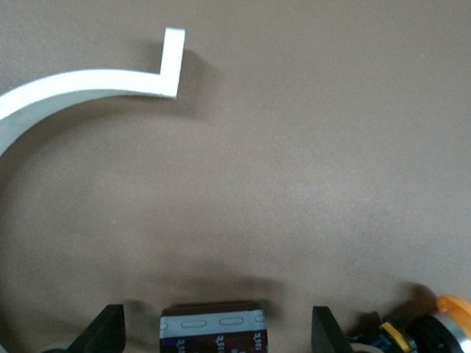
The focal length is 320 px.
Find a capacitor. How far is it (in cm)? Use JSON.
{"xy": [213, 345], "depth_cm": 13.2}
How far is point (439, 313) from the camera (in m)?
0.162
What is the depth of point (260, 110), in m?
0.151
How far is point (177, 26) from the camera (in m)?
0.141
